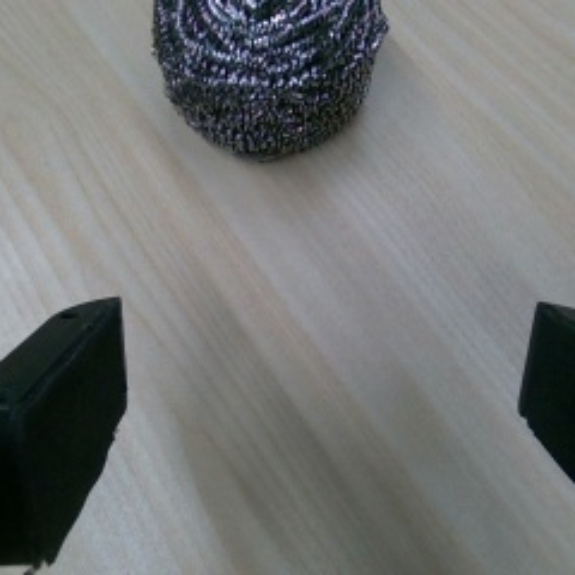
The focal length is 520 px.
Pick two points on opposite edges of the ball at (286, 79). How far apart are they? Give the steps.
True size: about 5.2 cm
Edges: (164, 79), (370, 79)
Size in the image = 370 - 164 = 206 px
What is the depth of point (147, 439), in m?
0.134
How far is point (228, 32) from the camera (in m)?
0.117
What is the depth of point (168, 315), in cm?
14.2
